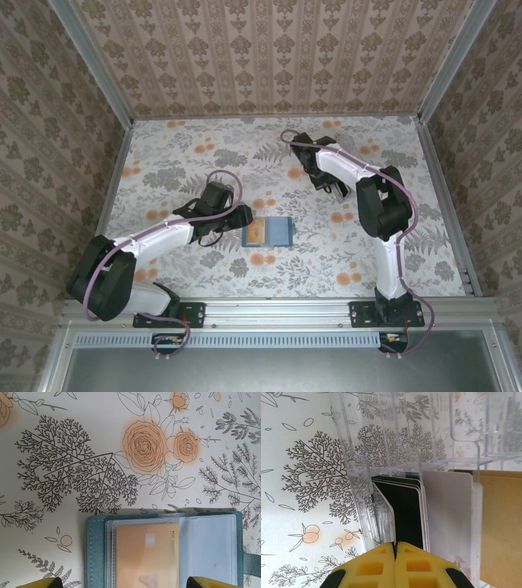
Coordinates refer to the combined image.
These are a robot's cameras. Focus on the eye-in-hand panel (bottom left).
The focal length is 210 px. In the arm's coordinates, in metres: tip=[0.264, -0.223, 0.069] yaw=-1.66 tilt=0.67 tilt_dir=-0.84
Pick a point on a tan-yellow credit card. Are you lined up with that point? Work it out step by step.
Tan-yellow credit card: pixel (145, 568)
Going straight down, the gripper lands at: (87, 564)
Error right in the picture: about 0.040 m
Error up in the picture: about -0.006 m
Picture right, in the arm's axes = (cos(yaw), sin(yaw)) = (cos(-1.66), sin(-1.66)) = (-0.089, -0.996)
Picture up, in the arm's axes = (-sin(yaw), cos(yaw)) = (0.996, -0.089)
Move = error right * picture right + error up * picture up = 0.040 * (-0.089, -0.996) + (-0.006) * (0.996, -0.089) = (-0.010, -0.039) m
Target = tip + move = (0.264, -0.223) + (-0.010, -0.039) = (0.254, -0.262) m
Distance to move = sqrt((-0.010)^2 + (-0.039)^2) = 0.040 m
Lined up (within 0.02 m)? 0.040 >= 0.02, so no
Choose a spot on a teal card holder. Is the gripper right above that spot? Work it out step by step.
Teal card holder: pixel (95, 585)
Going straight down, the gripper lands at: (87, 564)
Error right in the picture: about 0.004 m
Error up in the picture: about -0.015 m
Picture right, in the arm's axes = (cos(yaw), sin(yaw)) = (cos(-1.66), sin(-1.66)) = (-0.089, -0.996)
Picture up, in the arm's axes = (-sin(yaw), cos(yaw)) = (0.996, -0.089)
Move = error right * picture right + error up * picture up = 0.004 * (-0.089, -0.996) + (-0.015) * (0.996, -0.089) = (-0.015, -0.003) m
Target = tip + move = (0.264, -0.223) + (-0.015, -0.003) = (0.249, -0.226) m
Distance to move = sqrt((-0.015)^2 + (-0.003)^2) = 0.015 m
Lined up (within 0.02 m)? 0.015 < 0.02, so yes
